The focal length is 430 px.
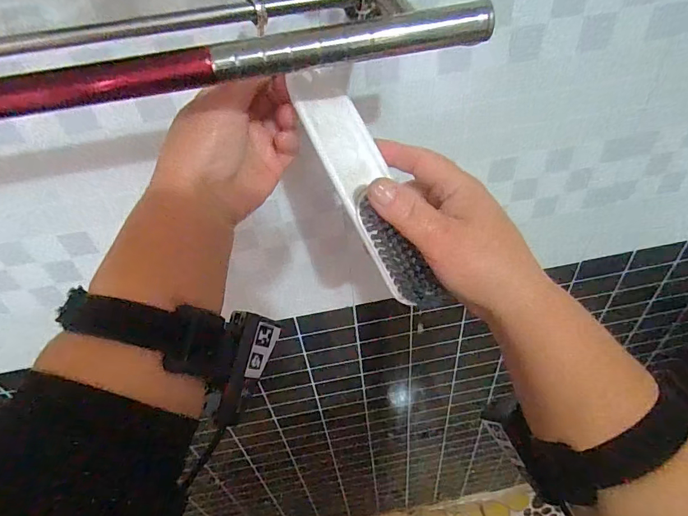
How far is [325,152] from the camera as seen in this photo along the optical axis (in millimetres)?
271

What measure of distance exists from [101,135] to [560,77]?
0.390 m

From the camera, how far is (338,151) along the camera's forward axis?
0.274 meters

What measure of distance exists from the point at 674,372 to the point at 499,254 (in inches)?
31.68

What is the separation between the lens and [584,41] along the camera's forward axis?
357mm

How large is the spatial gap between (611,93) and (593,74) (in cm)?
3.2

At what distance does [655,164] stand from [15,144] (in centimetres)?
62.0

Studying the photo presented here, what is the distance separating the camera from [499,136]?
1.340ft

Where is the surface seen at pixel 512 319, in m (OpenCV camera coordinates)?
(0.095, 0.035, 0.242)

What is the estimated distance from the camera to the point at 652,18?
0.356m

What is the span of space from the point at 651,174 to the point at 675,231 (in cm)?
12.0

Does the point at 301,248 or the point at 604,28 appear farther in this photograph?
the point at 301,248

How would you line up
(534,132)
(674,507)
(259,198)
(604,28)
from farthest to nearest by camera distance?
(534,132) → (604,28) → (259,198) → (674,507)

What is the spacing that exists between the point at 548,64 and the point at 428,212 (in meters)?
0.225

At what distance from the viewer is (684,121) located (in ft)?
1.433

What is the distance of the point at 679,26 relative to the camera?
1.200 feet

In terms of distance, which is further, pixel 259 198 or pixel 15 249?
pixel 15 249

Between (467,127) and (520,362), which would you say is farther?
(467,127)

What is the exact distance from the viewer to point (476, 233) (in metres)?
0.241

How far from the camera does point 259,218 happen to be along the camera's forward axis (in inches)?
17.02

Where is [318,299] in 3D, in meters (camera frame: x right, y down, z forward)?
(-0.031, 0.050, 0.524)

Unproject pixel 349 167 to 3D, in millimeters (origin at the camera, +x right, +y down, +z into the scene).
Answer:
(3, -58, 276)

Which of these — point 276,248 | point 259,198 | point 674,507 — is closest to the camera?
point 674,507
